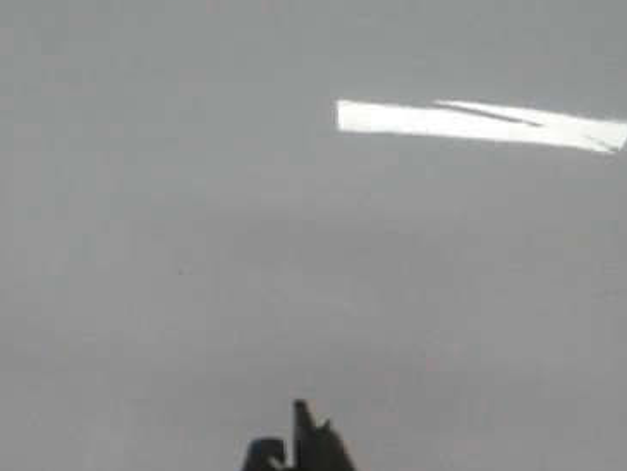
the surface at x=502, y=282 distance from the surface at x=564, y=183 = 5.0cm.
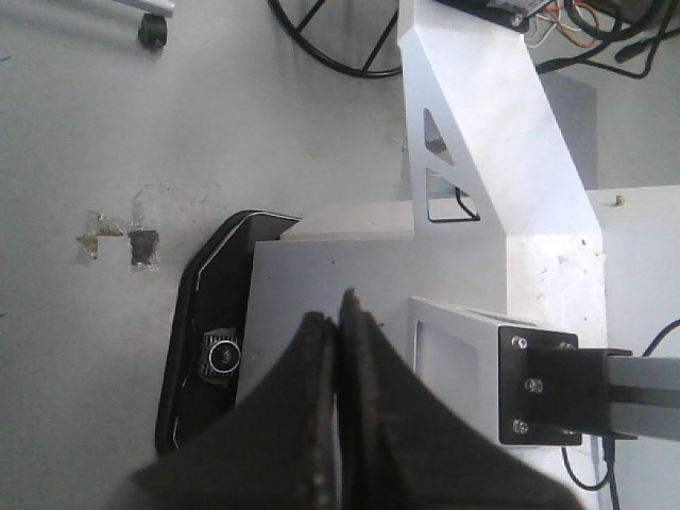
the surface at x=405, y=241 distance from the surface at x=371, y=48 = 87.8cm.
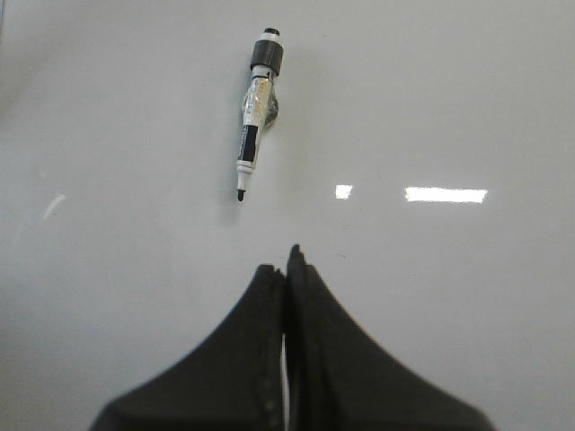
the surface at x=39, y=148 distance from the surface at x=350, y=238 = 27.1cm.
